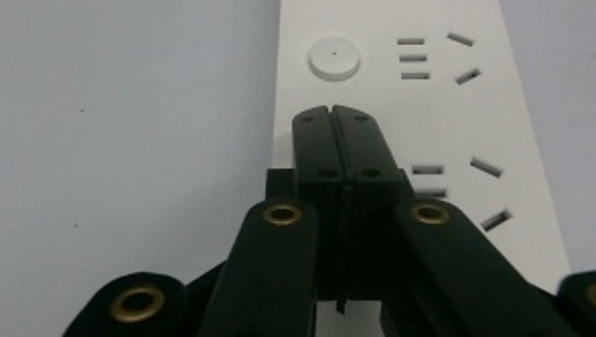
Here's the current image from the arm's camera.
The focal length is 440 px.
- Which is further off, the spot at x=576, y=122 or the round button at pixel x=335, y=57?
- Out of the spot at x=576, y=122 and the round button at pixel x=335, y=57, the one further from the camera is the spot at x=576, y=122.
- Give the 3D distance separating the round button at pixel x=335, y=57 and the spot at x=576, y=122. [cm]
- The Euclidean distance from the round button at pixel x=335, y=57 to the spot at x=576, y=122 measures 9.0 centimetres.
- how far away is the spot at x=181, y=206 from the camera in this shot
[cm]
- From the lens, the spot at x=181, y=206 is about 14.1 centimetres away.
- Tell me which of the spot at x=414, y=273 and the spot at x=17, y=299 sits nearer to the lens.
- Comparing the spot at x=414, y=273 and the spot at x=17, y=299, the smaller distance from the camera belongs to the spot at x=414, y=273.
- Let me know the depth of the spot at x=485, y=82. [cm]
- The spot at x=485, y=82 appears at a camera distance of 12.5 centimetres.
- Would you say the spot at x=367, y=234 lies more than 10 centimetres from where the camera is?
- no
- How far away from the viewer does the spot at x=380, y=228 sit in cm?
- The camera is separated from the spot at x=380, y=228 by 8.3 centimetres.
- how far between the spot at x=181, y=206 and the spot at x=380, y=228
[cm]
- The estimated distance from the spot at x=380, y=228 to the spot at x=181, y=206 is 7.9 centimetres.
